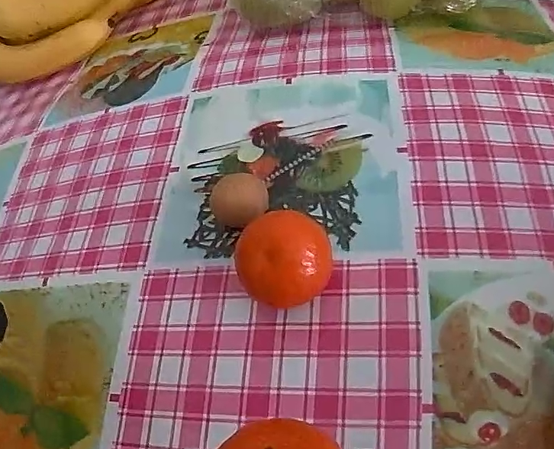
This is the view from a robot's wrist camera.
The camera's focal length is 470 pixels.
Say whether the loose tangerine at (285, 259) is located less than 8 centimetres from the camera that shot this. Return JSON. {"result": false}
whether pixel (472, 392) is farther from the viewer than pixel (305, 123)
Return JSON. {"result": false}
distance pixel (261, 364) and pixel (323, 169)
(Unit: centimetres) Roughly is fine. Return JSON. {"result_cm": 10}
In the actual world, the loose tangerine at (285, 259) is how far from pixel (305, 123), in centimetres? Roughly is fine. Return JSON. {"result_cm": 11}
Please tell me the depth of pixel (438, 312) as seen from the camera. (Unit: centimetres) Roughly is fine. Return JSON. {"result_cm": 17}
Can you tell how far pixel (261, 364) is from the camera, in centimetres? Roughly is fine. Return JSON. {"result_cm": 18}
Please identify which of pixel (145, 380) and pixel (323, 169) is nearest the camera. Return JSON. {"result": "pixel (145, 380)"}
